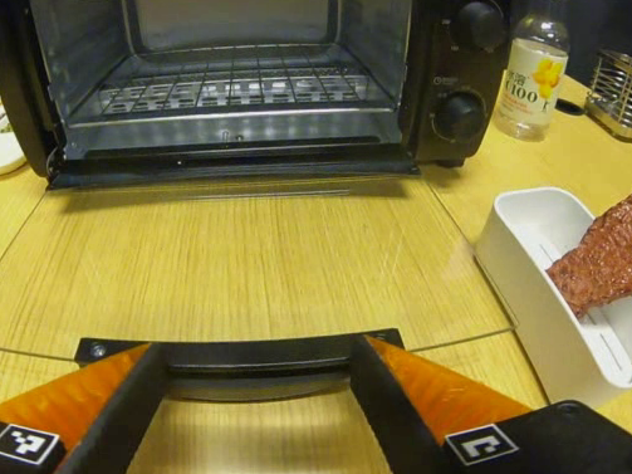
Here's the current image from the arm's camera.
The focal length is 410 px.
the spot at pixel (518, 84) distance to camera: 0.311 metres
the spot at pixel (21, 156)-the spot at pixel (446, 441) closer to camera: the spot at pixel (446, 441)
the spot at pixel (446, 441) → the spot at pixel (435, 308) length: 0.128 metres
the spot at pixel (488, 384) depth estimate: 0.170 metres
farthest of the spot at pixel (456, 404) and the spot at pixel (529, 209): the spot at pixel (529, 209)
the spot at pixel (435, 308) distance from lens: 0.205 metres
